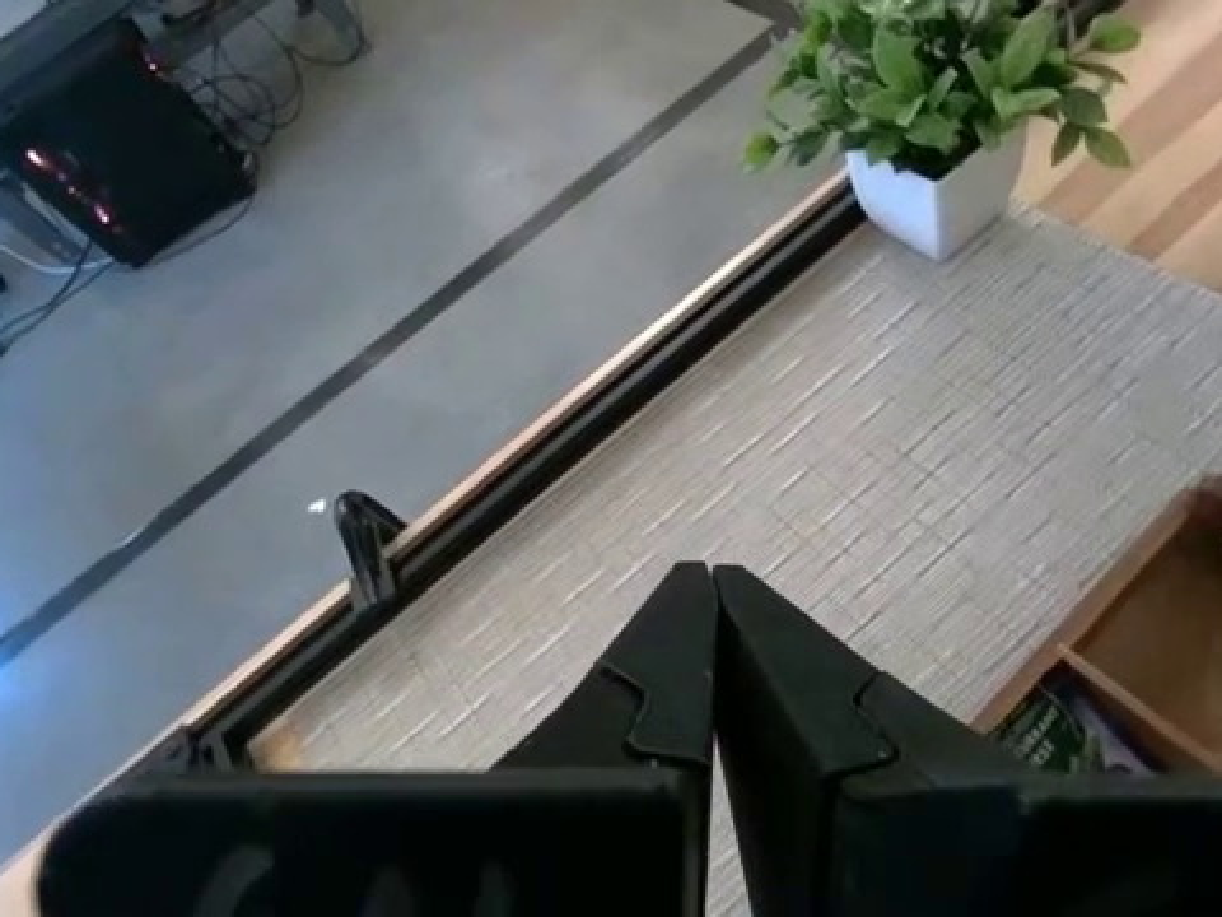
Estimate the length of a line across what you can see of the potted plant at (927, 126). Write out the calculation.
True size: about 16.7 cm
Opposite edges: (771, 118), (1120, 138)
Apparent size = sqrt((1120 - 771)^2 + (138 - 118)^2) = 350 px
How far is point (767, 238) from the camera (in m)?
0.49
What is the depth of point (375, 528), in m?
0.46
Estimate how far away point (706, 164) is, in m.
1.94
